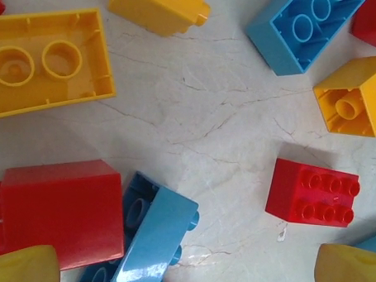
> Tell me the sideways distance I'd have to cover to line up with the red block located at [60, 209]. Use centimetres.
4.2 centimetres left
> Guess how far the red block located at [60, 209] is from the lens. Use centimetres.
~10.7 centimetres
> In the tool frame, what's the up-or-down component of the offset to the red block located at [60, 209] from the tool axis in centimetres?
0.5 centimetres up
